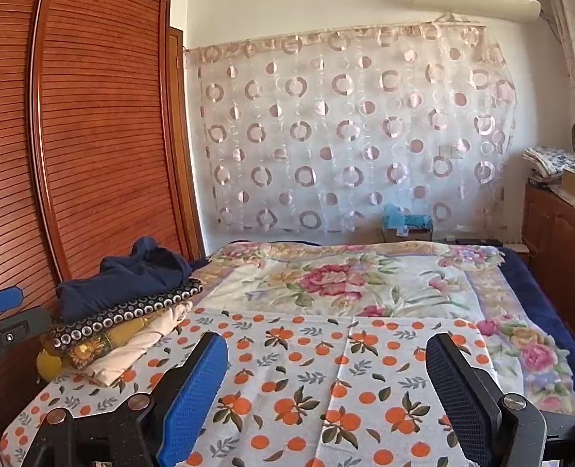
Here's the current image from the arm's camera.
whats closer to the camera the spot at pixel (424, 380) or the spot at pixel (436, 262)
spot at pixel (424, 380)
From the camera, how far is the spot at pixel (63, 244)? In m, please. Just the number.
0.802
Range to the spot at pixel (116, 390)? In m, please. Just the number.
0.394
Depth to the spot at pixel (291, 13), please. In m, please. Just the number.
1.833
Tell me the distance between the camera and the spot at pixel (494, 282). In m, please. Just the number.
1.025
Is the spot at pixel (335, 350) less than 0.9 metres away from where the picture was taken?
yes
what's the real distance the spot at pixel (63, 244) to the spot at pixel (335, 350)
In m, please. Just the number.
0.854
